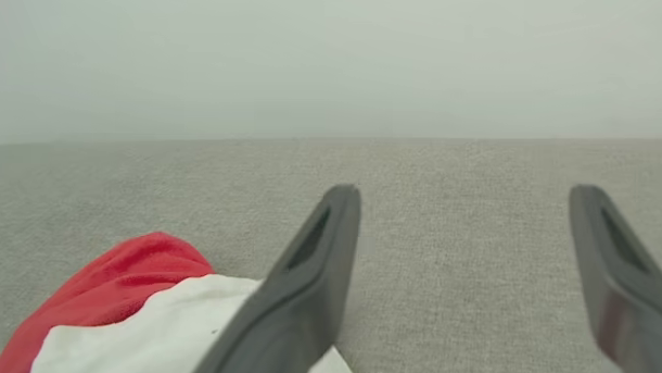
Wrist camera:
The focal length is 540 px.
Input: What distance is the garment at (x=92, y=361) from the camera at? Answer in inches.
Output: 8.9 inches.
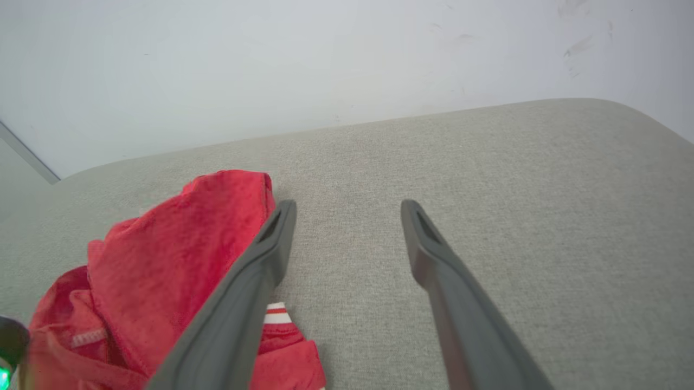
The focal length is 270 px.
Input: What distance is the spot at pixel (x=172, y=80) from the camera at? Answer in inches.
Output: 22.5 inches.
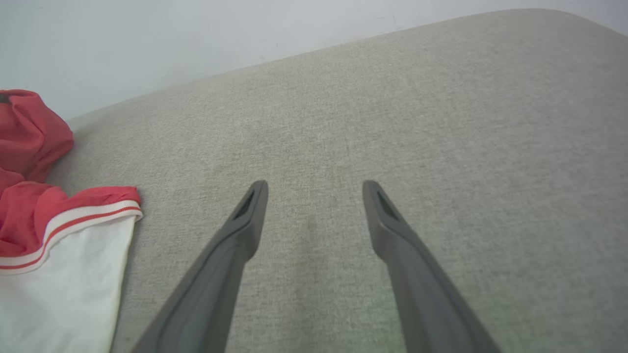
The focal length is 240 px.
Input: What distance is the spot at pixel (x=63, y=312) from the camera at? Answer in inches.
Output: 5.7 inches.
